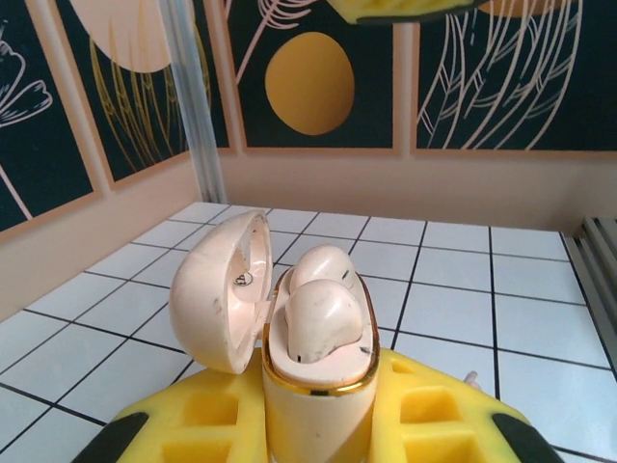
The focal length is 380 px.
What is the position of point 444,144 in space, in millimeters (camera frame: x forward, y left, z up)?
(661, -241, 156)

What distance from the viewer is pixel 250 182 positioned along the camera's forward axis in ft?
2.78

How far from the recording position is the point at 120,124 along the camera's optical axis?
654 millimetres

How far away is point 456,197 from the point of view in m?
0.69

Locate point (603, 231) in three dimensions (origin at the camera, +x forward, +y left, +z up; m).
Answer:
(0.583, -0.459, 0.003)

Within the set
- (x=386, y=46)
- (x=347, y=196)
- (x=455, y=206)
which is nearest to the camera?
(x=386, y=46)

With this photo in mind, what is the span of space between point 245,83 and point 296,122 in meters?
0.13

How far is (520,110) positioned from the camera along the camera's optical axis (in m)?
0.60

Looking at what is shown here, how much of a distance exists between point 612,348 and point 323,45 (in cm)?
59.9

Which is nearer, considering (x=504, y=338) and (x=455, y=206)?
(x=504, y=338)

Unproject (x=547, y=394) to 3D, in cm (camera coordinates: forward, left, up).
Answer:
(33.5, -21.4, -14.3)

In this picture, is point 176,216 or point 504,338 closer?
point 504,338

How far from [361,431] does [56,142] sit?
637 mm

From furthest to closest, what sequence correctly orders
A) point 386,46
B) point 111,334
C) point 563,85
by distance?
point 386,46 → point 563,85 → point 111,334

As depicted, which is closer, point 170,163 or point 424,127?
point 424,127

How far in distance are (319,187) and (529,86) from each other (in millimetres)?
400

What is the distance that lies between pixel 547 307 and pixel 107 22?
75.9 cm

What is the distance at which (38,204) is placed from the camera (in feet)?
1.76

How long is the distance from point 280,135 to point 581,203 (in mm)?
549

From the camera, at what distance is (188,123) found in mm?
804

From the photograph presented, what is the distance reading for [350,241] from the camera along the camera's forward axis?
0.62 meters

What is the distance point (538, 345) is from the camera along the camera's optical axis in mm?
386

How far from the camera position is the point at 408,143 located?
2.247 ft
